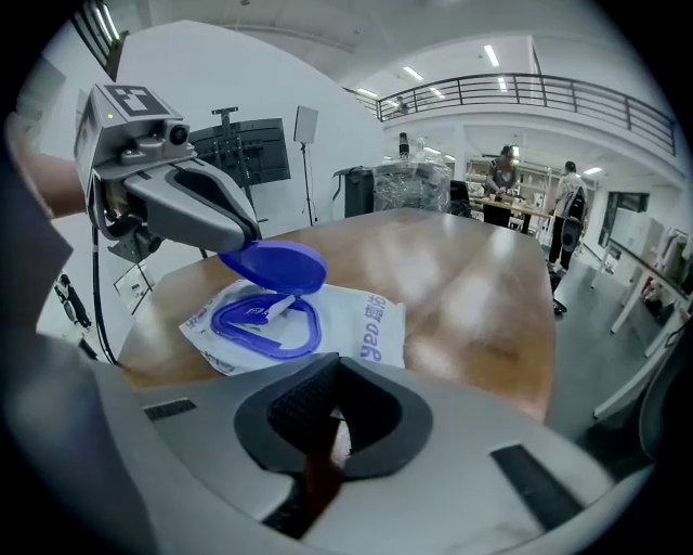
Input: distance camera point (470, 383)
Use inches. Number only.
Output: 3.5
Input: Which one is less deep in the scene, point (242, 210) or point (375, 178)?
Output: point (242, 210)
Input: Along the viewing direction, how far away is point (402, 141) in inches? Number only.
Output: 45.1
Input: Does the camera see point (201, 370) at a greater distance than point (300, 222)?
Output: No.
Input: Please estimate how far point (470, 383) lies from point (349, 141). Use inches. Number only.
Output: 114.8
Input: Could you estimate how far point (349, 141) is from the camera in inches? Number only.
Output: 82.5
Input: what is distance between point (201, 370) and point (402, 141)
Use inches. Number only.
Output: 68.8
